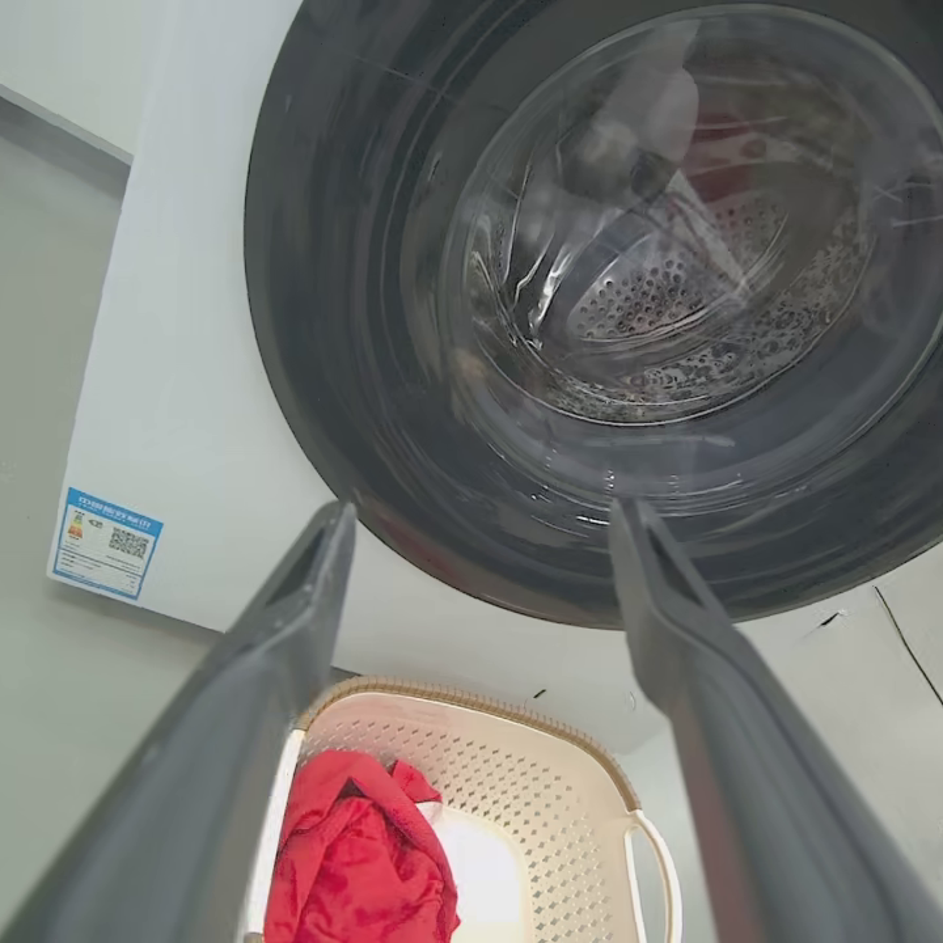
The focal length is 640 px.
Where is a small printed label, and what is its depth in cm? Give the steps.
Position in the image: (106, 541)
Opposite edges: (62, 530), (150, 560)
Apparent size = sqrt((150 - 62)**2 + (560 - 530)**2) = 93 px
Real size ~ 6.9 cm
Depth = focal length * real size / apparent size = 640 * 6.9 / 93 = 47.5 cm
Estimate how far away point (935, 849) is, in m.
0.983
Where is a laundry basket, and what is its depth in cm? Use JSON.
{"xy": [525, 777], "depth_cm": 55.8}
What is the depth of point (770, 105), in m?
0.303
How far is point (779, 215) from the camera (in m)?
0.356
